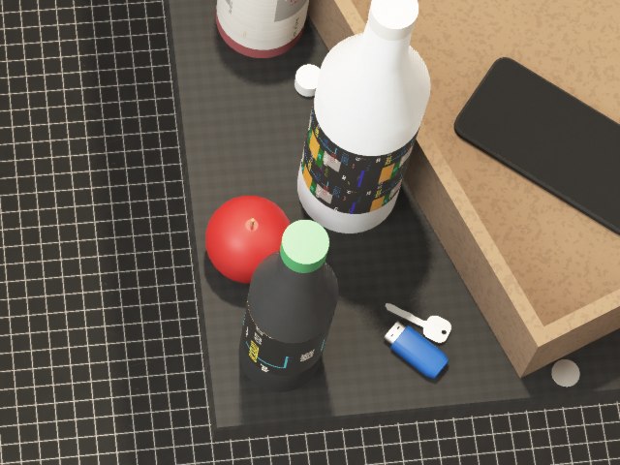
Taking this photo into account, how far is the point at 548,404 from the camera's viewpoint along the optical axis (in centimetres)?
167.2

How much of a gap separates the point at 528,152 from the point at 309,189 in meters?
0.178

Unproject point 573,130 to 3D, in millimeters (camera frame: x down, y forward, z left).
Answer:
(-78, 1721, -200)

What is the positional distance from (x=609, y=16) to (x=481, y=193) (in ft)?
0.604

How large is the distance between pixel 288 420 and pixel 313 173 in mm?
179

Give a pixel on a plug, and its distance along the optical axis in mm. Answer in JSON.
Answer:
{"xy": [417, 350], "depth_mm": 1648}

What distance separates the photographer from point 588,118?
1726 millimetres

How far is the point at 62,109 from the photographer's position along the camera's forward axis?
255.6cm

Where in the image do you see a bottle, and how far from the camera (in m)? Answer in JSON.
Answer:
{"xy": [289, 310], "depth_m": 1.494}

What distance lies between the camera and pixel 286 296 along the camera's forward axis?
1.485 meters

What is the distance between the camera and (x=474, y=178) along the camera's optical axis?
170.9 cm

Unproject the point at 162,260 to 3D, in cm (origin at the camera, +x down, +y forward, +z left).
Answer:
(3.0, 250.2, 16.3)

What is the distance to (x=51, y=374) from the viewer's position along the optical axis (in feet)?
8.023

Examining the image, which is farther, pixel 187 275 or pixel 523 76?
pixel 187 275

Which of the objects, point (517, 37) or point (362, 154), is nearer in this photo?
point (362, 154)

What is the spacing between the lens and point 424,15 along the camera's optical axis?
5.756 ft

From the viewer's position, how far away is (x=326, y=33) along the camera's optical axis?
1726 mm

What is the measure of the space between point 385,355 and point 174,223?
0.891 meters

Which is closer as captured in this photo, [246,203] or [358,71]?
[358,71]
